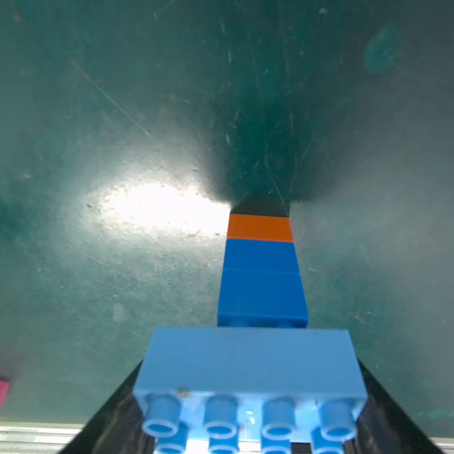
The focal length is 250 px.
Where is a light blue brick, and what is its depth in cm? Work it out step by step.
Location: (253, 366)
Edge pixels: (136, 381), (364, 387)
Size in the image = sqrt((364 - 136)^2 + (387 - 381)^2) = 228 px
Real size ≈ 6.1 cm
Depth = focal length * real size / size in the image = 250 * 6.1 / 228 = 6.7 cm
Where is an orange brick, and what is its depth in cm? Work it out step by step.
Location: (248, 226)
Edge pixels: (228, 226), (291, 229)
Size in the image = sqrt((291 - 228)^2 + (229 - 226)^2) = 63 px
Real size ≈ 3.0 cm
Depth = focal length * real size / size in the image = 250 * 3.0 / 63 = 11.9 cm
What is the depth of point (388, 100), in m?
0.105
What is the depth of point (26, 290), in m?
0.169
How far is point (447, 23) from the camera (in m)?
0.092
